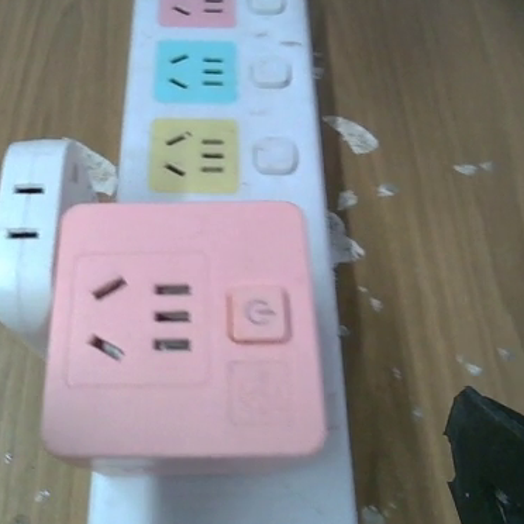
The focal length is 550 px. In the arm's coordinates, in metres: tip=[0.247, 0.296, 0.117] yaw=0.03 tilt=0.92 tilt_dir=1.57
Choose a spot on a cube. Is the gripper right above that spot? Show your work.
Cube: pixel (183, 333)
Where the gripper would land: (191, 444)
Error right in the image ≈ -0.001 m
Error up in the image ≈ 0.023 m
Image right, in the arm's axes = (cos(yaw), sin(yaw)) = (cos(0.03), sin(0.03)) = (1.000, 0.030)
Image up, in the arm's axes = (-sin(yaw), cos(yaw)) = (-0.030, 1.000)
Move = error right × image right + error up × image up = -0.001 × (1.000, 0.030) + 0.023 × (-0.030, 1.000) = (-0.002, 0.023) m
Goal = tip + move = (0.247, 0.296) + (-0.002, 0.023) = (0.245, 0.319) m
Distance to move = √((-0.002)² + 0.023²) = 0.023 m
Lined up (within 0.02 m)? 0.023 ≥ 0.02, so no
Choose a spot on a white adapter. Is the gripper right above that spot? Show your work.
White adapter: pixel (27, 227)
Where the gripper would land: (191, 444)
Error right in the image ≈ -0.039 m
Error up in the image ≈ 0.051 m
Image right, in the arm's axes = (cos(yaw), sin(yaw)) = (cos(0.03), sin(0.03)) = (1.000, 0.030)
Image up, in the arm's axes = (-sin(yaw), cos(yaw)) = (-0.030, 1.000)
Move = error right × image right + error up × image up = -0.039 × (1.000, 0.030) + 0.051 × (-0.030, 1.000) = (-0.041, 0.050) m
Goal = tip + move = (0.247, 0.296) + (-0.041, 0.050) = (0.206, 0.346) m
Distance to move = √((-0.041)² + 0.050²) = 0.065 m
Lined up (within 0.02 m)? 0.065 ≥ 0.02, so no
